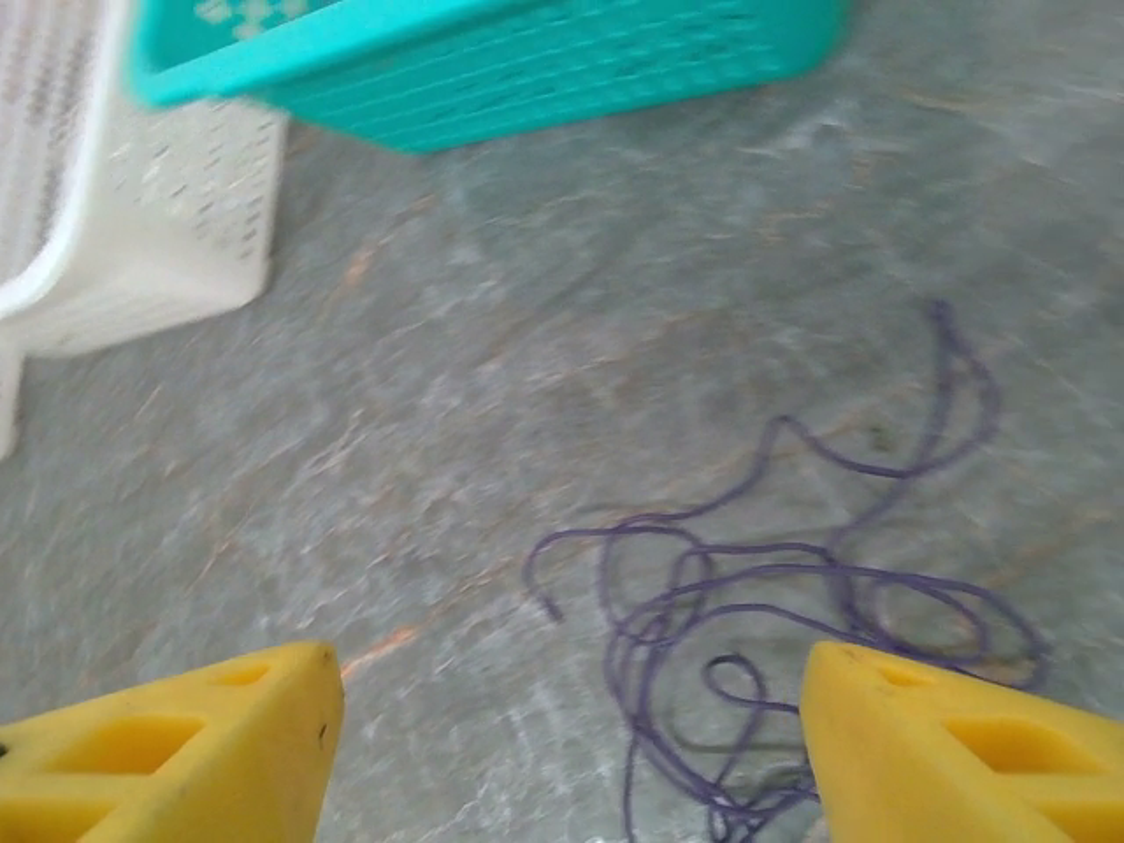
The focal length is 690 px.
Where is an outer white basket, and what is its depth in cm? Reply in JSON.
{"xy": [137, 211], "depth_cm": 27.1}
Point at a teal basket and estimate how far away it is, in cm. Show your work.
Location: (404, 74)
Edge pixels: (132, 75), (794, 75)
Apparent size = 794 - 132 = 662 px
Actual size ~ 22.4 cm
Depth = focal length * actual size / apparent size = 690 * 22.4 / 662 = 23.3 cm
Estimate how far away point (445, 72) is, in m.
0.217
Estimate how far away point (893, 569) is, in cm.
18.0
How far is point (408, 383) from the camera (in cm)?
28.6
